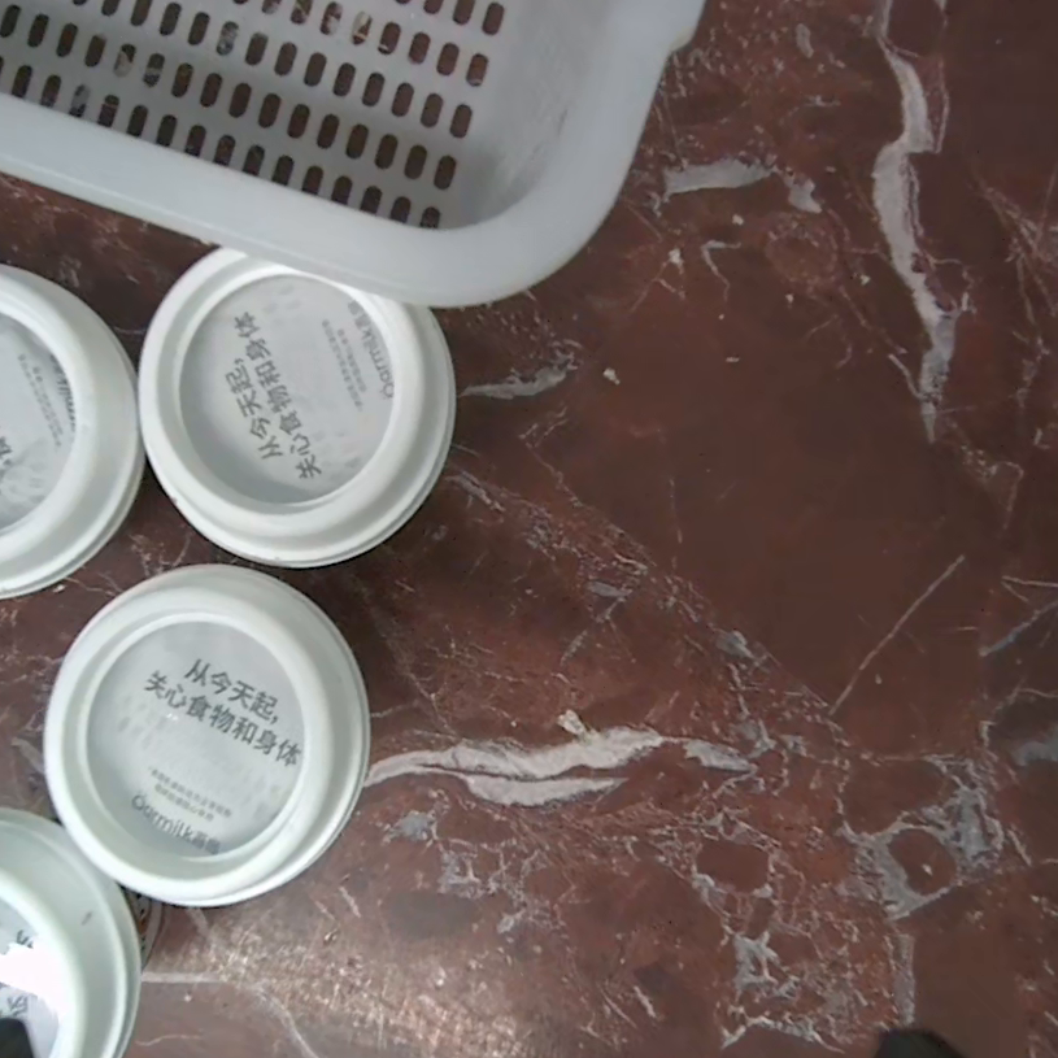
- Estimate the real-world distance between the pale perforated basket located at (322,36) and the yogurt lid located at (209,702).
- Around 19.7 centimetres.
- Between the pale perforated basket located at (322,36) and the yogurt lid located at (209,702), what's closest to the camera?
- Closer: the yogurt lid
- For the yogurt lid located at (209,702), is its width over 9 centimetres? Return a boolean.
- false
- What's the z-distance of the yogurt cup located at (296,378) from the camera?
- Looks like 20.5 centimetres.
